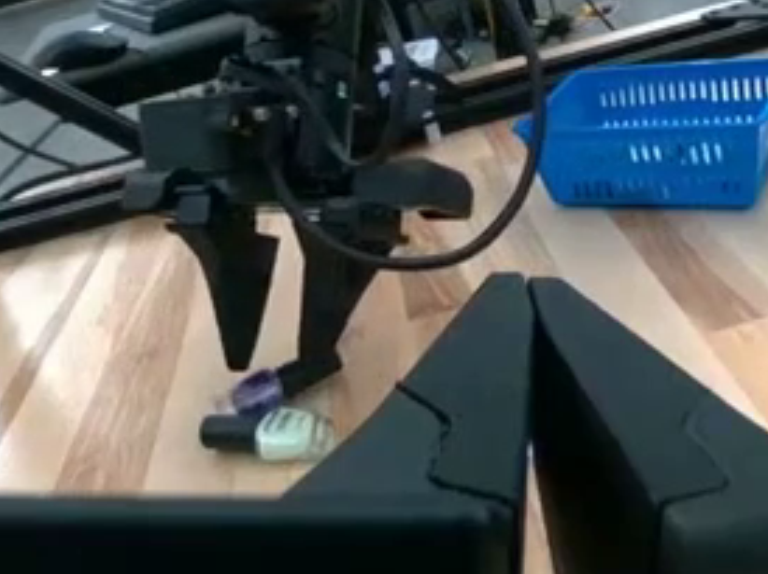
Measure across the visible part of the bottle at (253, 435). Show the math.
Physical size ≈ 6.3 cm
Endpoints: (200, 435), (332, 435)
Size in the image = 332 - 200 = 132 px
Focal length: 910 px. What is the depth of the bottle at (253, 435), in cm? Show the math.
Distance from the camera = focal length · physical size / size in the image = 910 · 6.3 / 132 = 43.4 cm
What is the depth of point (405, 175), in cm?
39.3
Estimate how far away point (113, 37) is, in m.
1.123
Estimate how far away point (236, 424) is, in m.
0.413
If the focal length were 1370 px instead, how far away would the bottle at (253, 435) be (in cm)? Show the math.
Distance from the camera = focal length · physical size / size in the image = 1370 · 6.3 / 132 = 65.4 cm
